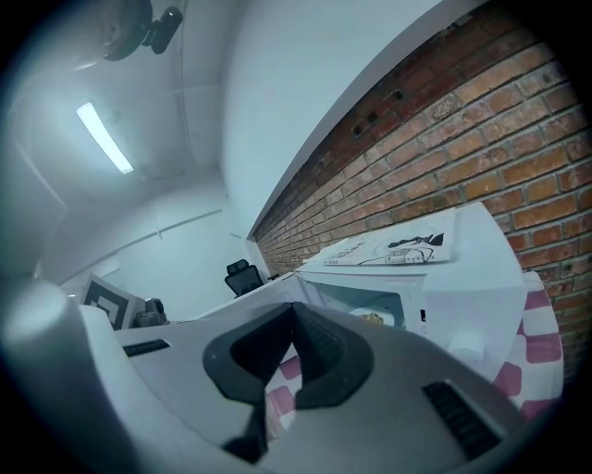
Input: Tell me the distance from the camera to pixel column 403, row 199. Give it in centimeters.
Output: 39.9
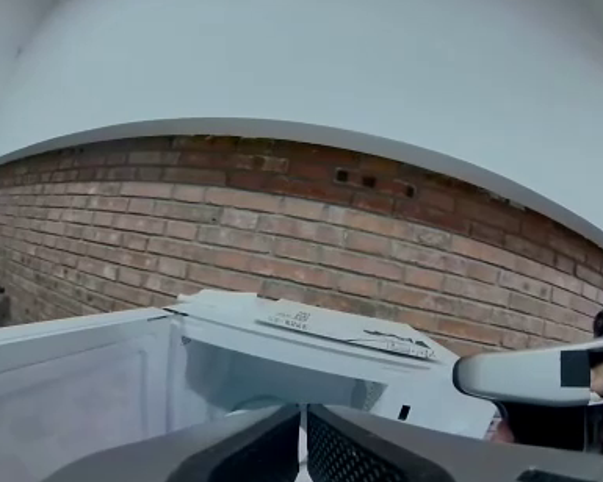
Input: Tell me the distance from the camera to the microwave located at column 304, row 341. Give it in centimeters.
Output: 25.7
